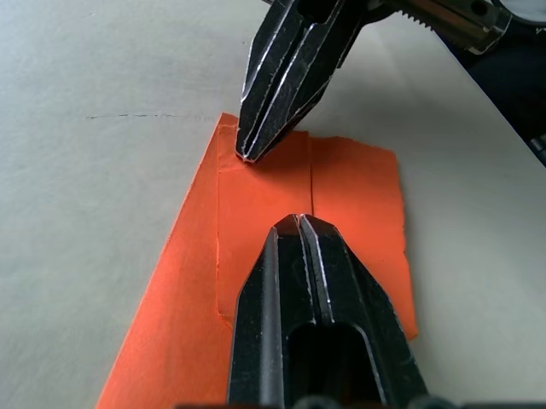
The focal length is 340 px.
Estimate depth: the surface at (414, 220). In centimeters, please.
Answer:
12.4
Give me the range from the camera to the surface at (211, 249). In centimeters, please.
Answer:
9.9
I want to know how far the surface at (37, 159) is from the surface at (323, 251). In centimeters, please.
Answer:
10.2
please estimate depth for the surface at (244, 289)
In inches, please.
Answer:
2.7
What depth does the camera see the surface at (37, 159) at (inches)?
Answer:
4.4
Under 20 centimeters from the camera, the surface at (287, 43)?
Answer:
yes
